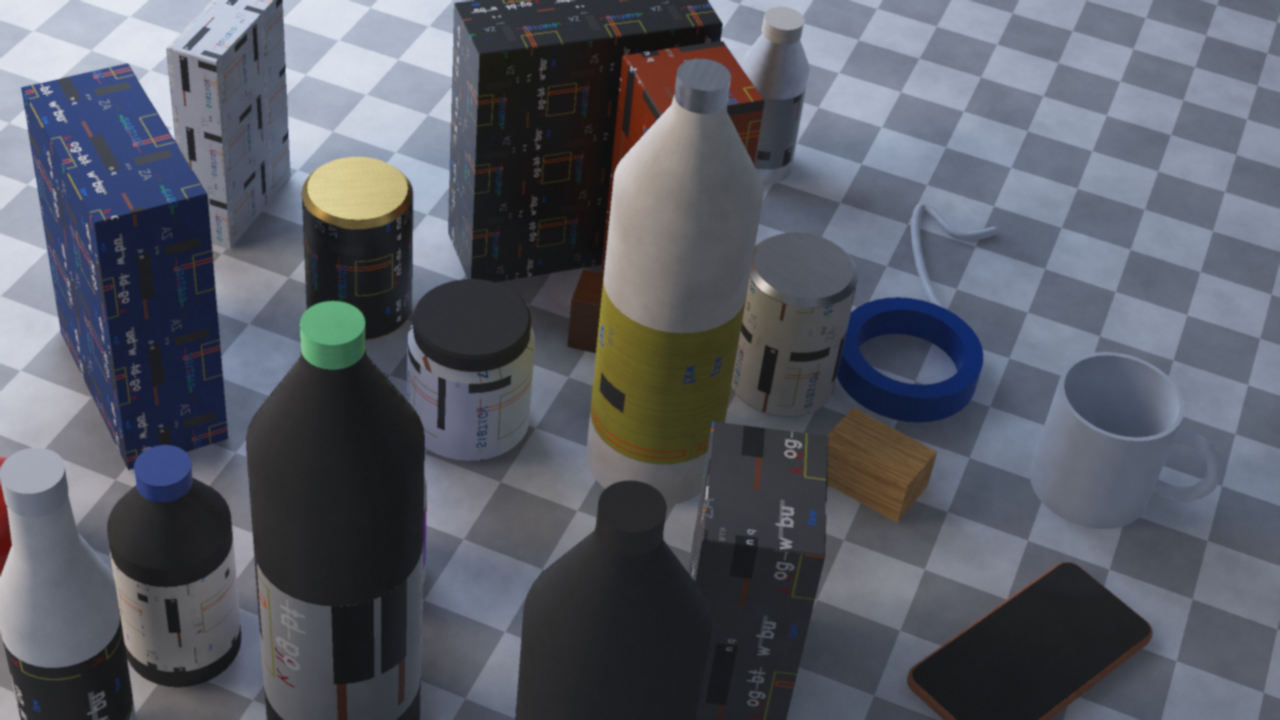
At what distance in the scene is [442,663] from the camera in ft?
3.788

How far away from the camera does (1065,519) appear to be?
1.284 meters

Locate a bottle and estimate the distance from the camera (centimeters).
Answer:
(338,531), 94.4 centimeters

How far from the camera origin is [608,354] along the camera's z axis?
1194 millimetres

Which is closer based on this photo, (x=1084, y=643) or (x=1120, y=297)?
(x=1084, y=643)

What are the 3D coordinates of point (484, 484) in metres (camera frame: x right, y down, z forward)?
(-0.101, 0.081, 1.260)

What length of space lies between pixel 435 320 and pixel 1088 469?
42.9 centimetres

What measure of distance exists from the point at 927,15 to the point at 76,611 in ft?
3.290

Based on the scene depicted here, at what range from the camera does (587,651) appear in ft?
2.823

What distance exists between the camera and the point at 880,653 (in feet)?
3.902

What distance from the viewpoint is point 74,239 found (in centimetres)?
117.0

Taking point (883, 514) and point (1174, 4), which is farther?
point (1174, 4)

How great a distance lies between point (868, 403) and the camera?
1339mm

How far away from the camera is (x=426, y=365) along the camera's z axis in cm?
122.3

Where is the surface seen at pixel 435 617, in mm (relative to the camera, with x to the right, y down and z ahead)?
(-124, 157, 1179)

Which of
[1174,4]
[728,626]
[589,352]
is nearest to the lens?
[728,626]

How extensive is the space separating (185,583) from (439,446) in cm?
24.0

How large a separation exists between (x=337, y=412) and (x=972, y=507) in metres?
0.522
